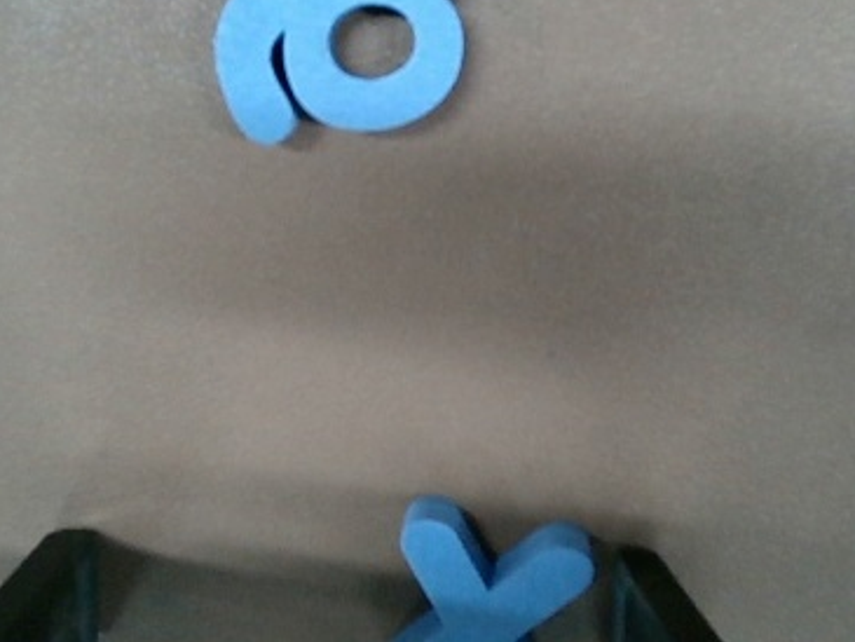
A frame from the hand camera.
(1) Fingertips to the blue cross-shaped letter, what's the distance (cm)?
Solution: ~3.6 cm
